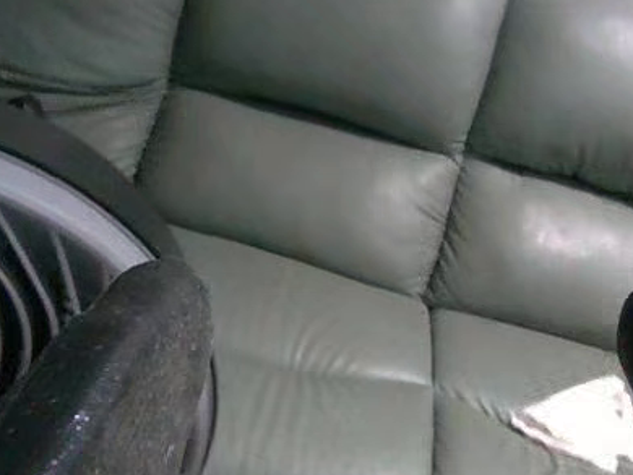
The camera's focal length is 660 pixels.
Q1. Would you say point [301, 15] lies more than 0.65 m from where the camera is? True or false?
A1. true

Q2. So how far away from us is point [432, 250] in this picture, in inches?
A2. 39.9 in

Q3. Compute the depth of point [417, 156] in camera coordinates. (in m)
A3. 1.024 m

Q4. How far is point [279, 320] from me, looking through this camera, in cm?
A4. 84.5 cm

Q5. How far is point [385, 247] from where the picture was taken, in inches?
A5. 39.2 in

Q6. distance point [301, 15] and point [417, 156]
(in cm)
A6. 27.2 cm

